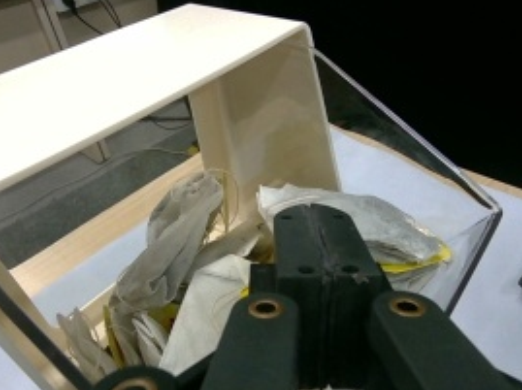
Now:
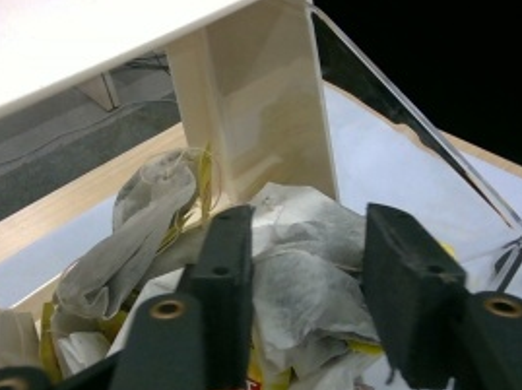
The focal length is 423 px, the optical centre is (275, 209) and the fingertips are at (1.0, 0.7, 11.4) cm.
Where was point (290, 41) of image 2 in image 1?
[294, 77]
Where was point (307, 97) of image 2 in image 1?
[309, 122]
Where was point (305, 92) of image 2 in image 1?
[308, 117]
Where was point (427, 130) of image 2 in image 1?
[409, 134]
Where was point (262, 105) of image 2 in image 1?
[266, 133]
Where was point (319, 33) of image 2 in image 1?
[319, 69]
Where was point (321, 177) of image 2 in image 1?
[326, 184]
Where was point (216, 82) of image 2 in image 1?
[229, 117]
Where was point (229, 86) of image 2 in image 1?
[242, 119]
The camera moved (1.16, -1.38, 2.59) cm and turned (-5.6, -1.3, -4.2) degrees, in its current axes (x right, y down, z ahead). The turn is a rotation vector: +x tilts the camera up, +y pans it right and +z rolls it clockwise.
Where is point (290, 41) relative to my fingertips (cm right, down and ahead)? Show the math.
Match in image 1: (294, 77)
Lens distortion: small
Corrected for the turn = (294, 77) rotated by (5.6, 1.3, 4.2) degrees = (316, 32)
Disparity in x = 316 − 290 = 26 px
Pixels from centre = 316 − 275 = 41 px
Depth = (focal length × move right − pixels from centre × move ahead) / disparity = (423 × 1.16 − 41 × 2.59) / 26 = (490.68 − 106.19) / 26 = 384.49 / 26 = 14.8 cm
Right of the camera = (x − centre x) × depth / focal length = (290 − 275) × 14.8 / 423 = 0.5 cm
Down from the camera = (y − centre y) × depth / focal length = (41 − 209) × 14.8 / 423 = -5.9 cm
From the fingertips = (right, down, depth) − fingertips = (0.5, -5.9, 14.8) − (1.0, 0.7, 11.4) = (-0.5, -6.6, 3.4) cm
If I closed now, would that point be between the fingertips? no
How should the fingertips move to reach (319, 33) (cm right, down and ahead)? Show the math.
Match in image 1: (319, 69)
Lens distortion: small
Corrected for the turn = (319, 69) rotated by (5.6, 1.3, 4.2) degrees = (343, 25)
Disparity in x = 343 − 319 = 24 px
Pixels from centre = 343 − 275 = 68 px
Depth = (focal length × move right − pixels from centre × move ahead) / disparity = (423 × 1.16 − 68 × 2.59) / 24 = (490.68 − 176.12) / 24 = 314.56 / 24 = 13.1 cm
Right of the camera = (x − centre x) × depth / focal length = (319 − 275) × 13.1 / 423 = 1.4 cm
Down from the camera = (y − centre y) × depth / focal length = (33 − 209) × 13.1 / 423 = -5.5 cm
From the fingertips = (right, down, depth) − fingertips = (1.4, -5.5, 13.1) − (1.0, 0.7, 11.4) = (0.4, -6.2, 1.7) cm
If I closed now, would that point be between the fingertips? no
